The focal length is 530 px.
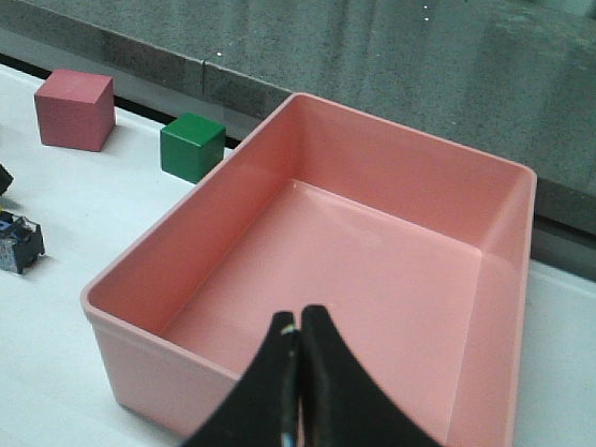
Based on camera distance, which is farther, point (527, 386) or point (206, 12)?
point (206, 12)

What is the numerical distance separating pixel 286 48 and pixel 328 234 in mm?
248

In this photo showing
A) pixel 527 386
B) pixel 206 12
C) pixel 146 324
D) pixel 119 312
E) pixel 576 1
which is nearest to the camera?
pixel 119 312

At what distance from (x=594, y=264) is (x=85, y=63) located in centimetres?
59.7

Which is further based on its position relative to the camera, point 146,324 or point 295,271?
point 295,271

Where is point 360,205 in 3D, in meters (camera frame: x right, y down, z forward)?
(0.067, -0.019, 0.561)

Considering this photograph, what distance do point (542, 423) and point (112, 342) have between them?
0.314m

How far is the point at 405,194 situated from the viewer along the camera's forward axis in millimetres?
537

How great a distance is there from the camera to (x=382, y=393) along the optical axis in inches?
3.16

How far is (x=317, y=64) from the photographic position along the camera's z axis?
0.606 meters

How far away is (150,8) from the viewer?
2.116 ft

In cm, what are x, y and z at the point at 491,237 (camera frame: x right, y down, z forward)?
(18.8, 1.3, 51.6)

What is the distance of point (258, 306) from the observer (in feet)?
1.420

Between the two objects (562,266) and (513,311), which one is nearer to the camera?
(513,311)

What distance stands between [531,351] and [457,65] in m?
0.385

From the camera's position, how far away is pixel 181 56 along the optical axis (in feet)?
1.840

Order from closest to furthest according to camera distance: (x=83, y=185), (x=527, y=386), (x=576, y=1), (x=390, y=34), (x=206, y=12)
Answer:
1. (x=527, y=386)
2. (x=83, y=185)
3. (x=206, y=12)
4. (x=390, y=34)
5. (x=576, y=1)

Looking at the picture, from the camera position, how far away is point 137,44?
1.880 feet

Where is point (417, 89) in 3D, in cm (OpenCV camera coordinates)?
(13.7, -15.4, 60.2)

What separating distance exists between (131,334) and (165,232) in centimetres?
8.6

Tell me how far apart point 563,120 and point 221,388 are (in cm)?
50.7

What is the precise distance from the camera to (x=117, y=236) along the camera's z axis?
47.6 centimetres

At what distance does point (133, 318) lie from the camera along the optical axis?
35.3 cm
